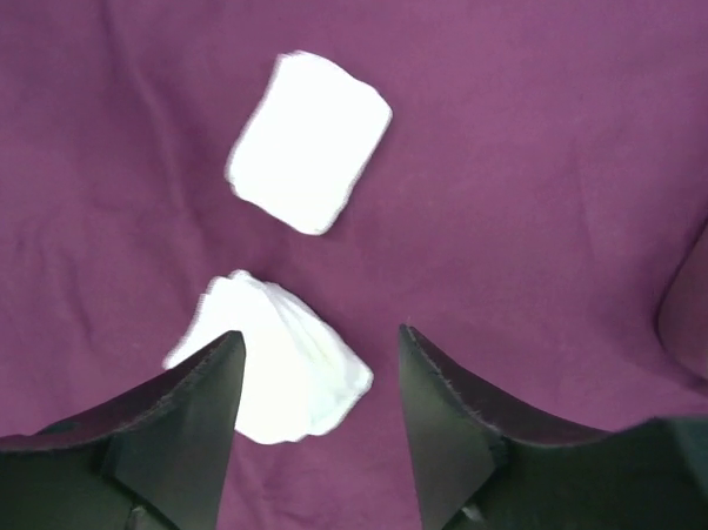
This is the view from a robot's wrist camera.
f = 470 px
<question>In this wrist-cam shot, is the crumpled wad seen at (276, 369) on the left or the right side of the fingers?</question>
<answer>left</answer>
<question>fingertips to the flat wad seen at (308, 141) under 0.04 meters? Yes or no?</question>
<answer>no</answer>
